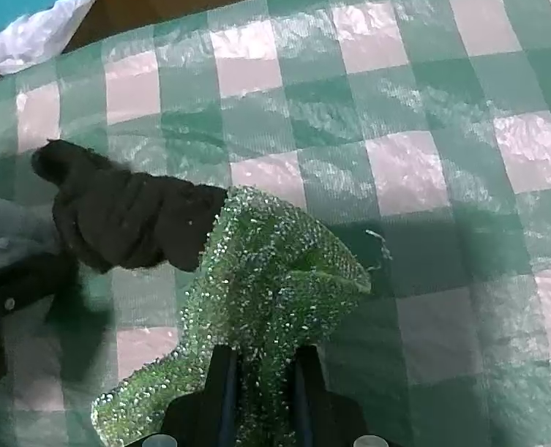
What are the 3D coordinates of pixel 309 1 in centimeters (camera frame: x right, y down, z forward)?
(1.7, -11.0, 20.4)

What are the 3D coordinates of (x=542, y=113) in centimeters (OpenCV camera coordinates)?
(12.3, -5.2, 17.8)

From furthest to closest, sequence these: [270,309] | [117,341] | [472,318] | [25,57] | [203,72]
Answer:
[25,57] → [203,72] → [117,341] → [472,318] → [270,309]

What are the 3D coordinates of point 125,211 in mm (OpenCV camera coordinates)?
(-57, -5, 165)

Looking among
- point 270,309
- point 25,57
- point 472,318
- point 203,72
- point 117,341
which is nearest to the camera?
point 270,309

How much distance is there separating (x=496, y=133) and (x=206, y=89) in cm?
13.6

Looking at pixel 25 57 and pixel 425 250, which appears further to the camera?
pixel 25 57

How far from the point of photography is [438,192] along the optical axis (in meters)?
0.18

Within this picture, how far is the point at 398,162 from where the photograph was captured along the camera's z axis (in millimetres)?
188

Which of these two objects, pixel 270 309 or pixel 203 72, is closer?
pixel 270 309

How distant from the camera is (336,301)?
0.13m

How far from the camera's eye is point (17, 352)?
18.9cm

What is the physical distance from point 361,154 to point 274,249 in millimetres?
80

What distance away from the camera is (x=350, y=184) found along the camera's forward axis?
189mm

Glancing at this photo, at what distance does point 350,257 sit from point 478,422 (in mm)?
86

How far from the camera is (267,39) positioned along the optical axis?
207mm

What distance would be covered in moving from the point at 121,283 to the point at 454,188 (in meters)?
0.15

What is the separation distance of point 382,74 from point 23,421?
0.773ft

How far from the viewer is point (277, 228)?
134 millimetres

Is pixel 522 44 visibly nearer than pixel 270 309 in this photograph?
No

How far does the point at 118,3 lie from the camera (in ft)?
1.22

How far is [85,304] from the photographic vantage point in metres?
0.19

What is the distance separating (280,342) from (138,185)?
92 millimetres
